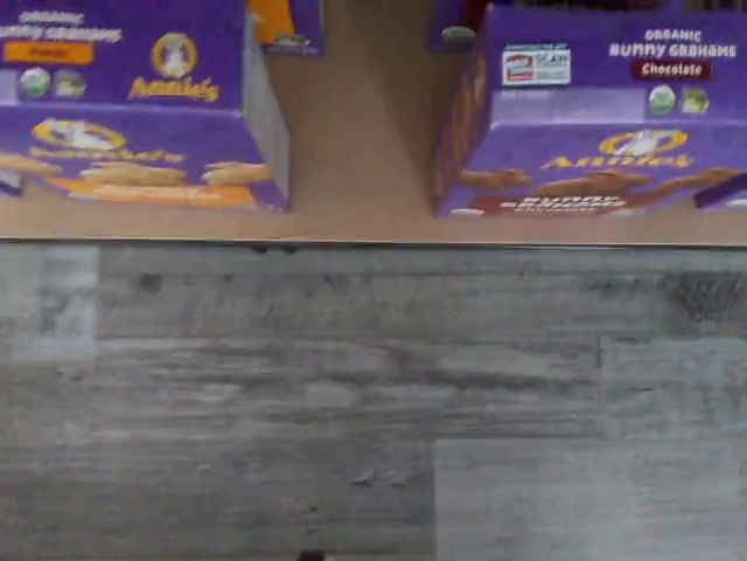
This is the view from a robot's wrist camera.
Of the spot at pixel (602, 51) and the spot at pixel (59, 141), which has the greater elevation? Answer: The spot at pixel (602, 51)
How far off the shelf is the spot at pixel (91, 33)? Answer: ~19.9 cm
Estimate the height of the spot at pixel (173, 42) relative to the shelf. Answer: ~19.9 cm
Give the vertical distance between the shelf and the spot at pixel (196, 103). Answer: ~19.9 cm
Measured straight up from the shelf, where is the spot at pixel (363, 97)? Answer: ~0.0 cm
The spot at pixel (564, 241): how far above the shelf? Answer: ~0.0 cm
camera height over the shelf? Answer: ~45.8 cm
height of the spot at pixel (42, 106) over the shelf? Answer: ~19.7 cm
